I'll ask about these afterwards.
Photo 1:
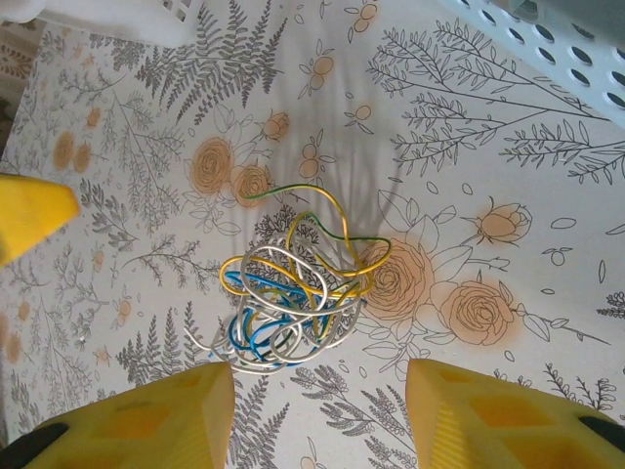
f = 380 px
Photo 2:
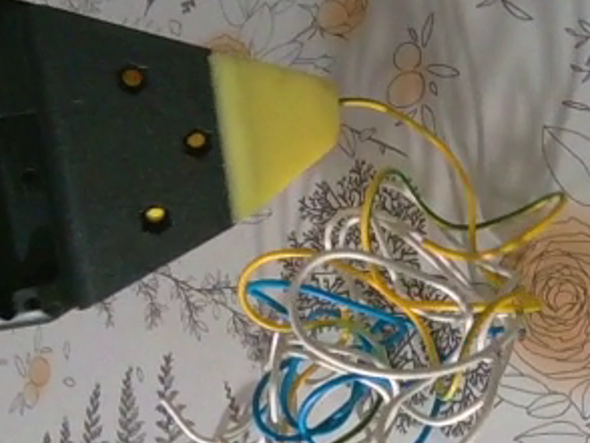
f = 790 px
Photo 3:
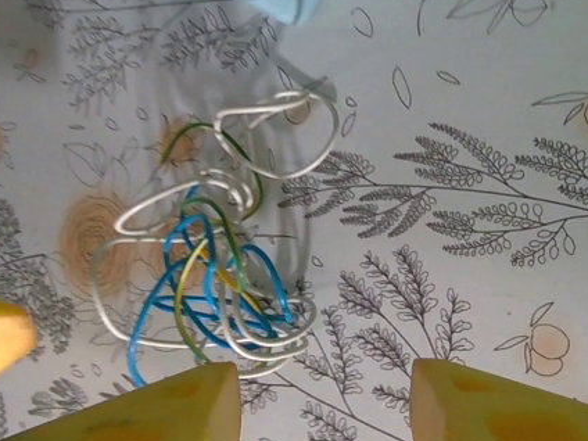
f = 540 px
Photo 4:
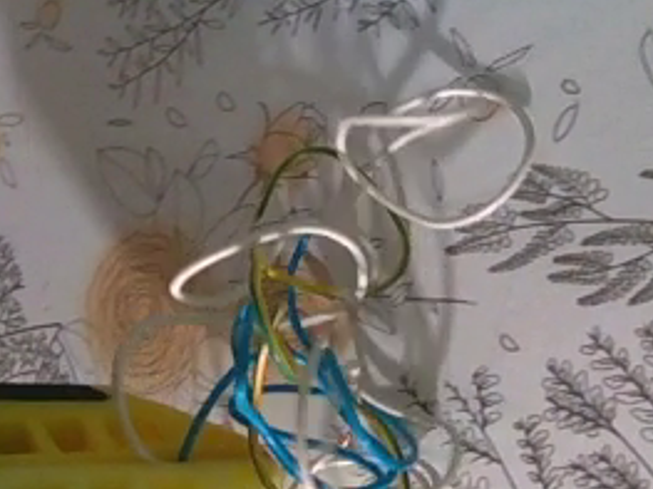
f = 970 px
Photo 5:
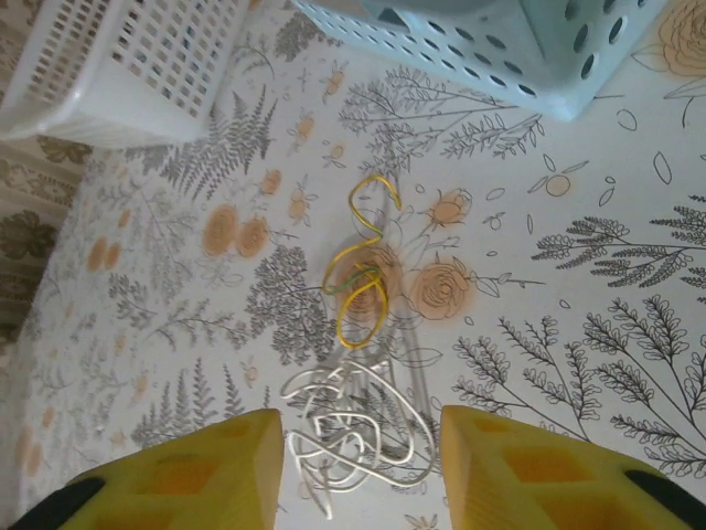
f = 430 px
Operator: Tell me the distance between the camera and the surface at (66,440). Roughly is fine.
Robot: Around 37 centimeters.
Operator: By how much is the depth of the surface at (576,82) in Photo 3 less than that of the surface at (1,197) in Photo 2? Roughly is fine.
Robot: 2 centimeters.
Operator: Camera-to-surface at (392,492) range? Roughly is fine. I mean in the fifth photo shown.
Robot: Around 18 centimeters.
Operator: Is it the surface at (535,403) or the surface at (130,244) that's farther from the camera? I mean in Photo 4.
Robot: The surface at (130,244).
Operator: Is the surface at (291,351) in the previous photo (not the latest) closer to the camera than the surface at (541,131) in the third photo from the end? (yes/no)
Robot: No.
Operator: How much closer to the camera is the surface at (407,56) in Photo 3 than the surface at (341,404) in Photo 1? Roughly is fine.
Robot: 3 centimeters.
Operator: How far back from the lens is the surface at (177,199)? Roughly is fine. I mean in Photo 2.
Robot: Around 16 centimeters.
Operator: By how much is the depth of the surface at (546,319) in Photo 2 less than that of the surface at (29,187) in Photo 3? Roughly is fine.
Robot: 4 centimeters.
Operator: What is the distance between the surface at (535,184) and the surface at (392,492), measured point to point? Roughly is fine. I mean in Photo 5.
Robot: Around 14 centimeters.
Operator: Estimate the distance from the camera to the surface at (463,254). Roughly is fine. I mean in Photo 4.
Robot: Around 19 centimeters.
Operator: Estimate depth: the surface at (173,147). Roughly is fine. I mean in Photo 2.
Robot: Around 16 centimeters.
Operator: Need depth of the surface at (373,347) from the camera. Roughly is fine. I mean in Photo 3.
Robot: Around 16 centimeters.
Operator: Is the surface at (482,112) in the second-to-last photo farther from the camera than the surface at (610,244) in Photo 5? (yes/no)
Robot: Yes.
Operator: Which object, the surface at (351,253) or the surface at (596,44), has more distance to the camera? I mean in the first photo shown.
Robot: The surface at (351,253).
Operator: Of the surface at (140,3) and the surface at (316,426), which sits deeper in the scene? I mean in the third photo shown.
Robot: The surface at (140,3).
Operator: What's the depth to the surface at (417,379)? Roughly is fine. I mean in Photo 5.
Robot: Around 19 centimeters.
